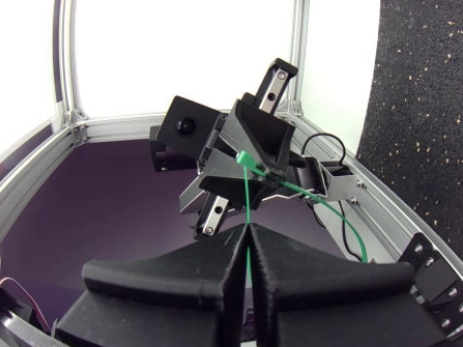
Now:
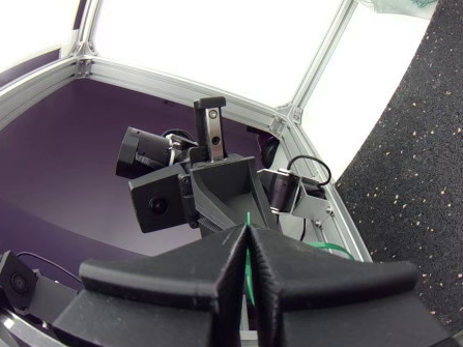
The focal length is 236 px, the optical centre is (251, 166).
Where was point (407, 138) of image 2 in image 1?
[405, 85]
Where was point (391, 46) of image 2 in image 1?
[355, 7]
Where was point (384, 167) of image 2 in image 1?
[395, 121]
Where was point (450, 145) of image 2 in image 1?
[447, 74]
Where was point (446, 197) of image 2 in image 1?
out of view
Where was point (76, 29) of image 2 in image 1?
[59, 101]
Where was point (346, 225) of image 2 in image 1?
[381, 191]
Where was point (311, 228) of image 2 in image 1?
[348, 207]
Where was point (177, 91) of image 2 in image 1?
hidden
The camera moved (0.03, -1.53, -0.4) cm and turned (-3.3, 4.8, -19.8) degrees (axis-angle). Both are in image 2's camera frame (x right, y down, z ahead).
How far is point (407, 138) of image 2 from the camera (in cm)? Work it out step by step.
In image 1: (405, 85)
Lens distortion: too large to triangulate
Depth ~ 32.5 cm
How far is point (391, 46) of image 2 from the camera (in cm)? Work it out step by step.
In image 1: (355, 7)
Lens distortion: too large to triangulate
Depth ~ 40.1 cm
